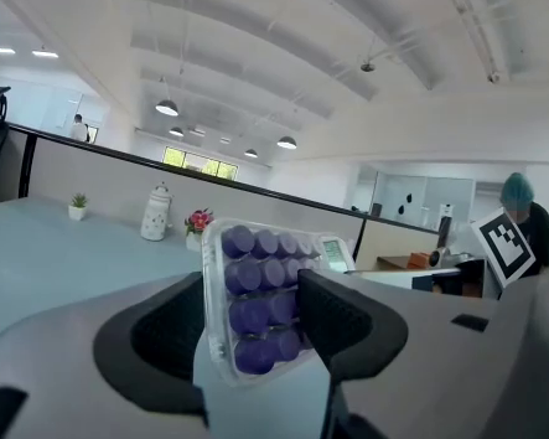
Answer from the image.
> Check which of pixel (322, 60) and pixel (413, 182) is farther from the camera.
Pixel (413, 182) is deeper.
> Check which of pixel (107, 55) and pixel (203, 151) is farther from the camera.
Pixel (203, 151) is deeper.
> Check which of pixel (356, 19) and pixel (398, 201) is farther from the camera.
Pixel (398, 201) is deeper.
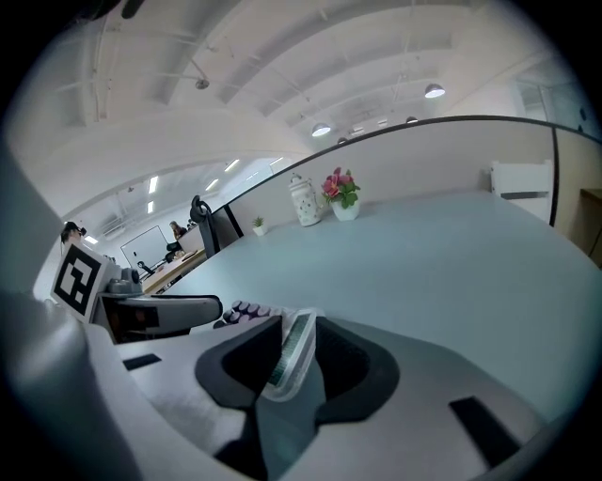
> Check which of pixel (374, 247) and pixel (229, 265) is farther from the camera.
Pixel (229, 265) is deeper.
> Check which of pixel (335, 120) and pixel (381, 185) is farther from the camera.
Pixel (335, 120) is deeper.
> Check which of pixel (281, 161) and pixel (293, 281) is farther from the camera.
Pixel (281, 161) is deeper.
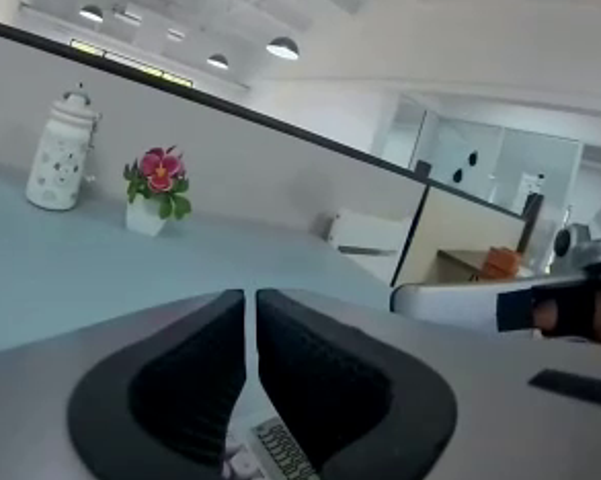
> Check which of pixel (382, 105) and pixel (456, 11) is farther from the camera.
Pixel (382, 105) is deeper.
> Check which of pixel (318, 1) and pixel (318, 64) is farther from the camera.
Pixel (318, 64) is deeper.
